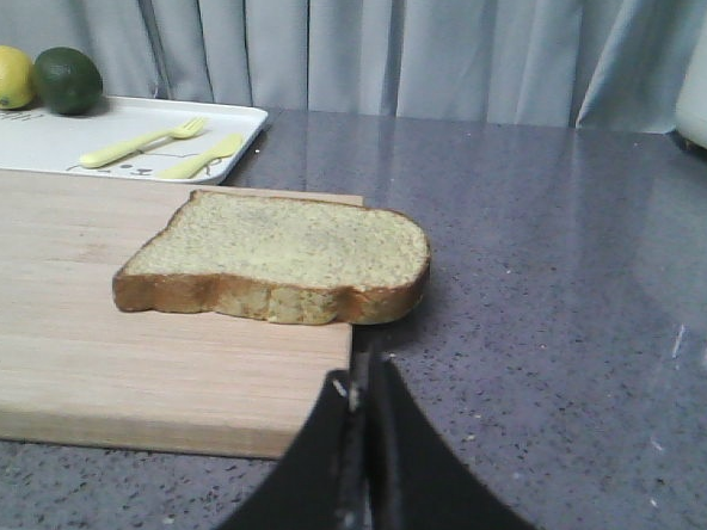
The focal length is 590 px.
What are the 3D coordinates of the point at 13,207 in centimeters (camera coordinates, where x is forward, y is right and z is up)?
(36.6, -21.0, 3.6)

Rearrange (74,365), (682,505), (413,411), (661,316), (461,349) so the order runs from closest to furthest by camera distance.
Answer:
(413,411) < (682,505) < (74,365) < (461,349) < (661,316)

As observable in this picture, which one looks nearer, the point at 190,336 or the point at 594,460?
the point at 594,460

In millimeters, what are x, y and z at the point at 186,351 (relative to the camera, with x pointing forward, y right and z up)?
(243, -68, -36)

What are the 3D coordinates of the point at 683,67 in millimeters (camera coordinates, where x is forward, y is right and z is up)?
(678, 380, 228)

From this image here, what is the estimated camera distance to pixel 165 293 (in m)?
0.264

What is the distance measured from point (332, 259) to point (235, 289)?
0.049 metres

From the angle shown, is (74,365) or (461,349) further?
(461,349)

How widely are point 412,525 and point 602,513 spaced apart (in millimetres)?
168

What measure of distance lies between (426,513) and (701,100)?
645 millimetres

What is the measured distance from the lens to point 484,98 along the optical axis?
0.729 metres

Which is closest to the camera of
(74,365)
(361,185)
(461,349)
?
(74,365)

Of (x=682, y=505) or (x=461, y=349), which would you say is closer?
(x=682, y=505)

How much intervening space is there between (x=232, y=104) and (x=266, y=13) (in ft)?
0.391

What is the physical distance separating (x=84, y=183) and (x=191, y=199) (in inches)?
4.50

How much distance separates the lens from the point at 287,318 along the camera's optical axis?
263 mm

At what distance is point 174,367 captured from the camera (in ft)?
0.766

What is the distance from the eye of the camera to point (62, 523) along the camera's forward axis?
18.8cm

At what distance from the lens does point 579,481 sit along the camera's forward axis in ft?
0.706

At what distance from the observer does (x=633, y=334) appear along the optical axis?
30.7 cm

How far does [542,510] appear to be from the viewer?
203 mm

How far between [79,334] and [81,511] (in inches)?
3.21

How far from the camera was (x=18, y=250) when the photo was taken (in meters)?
0.315
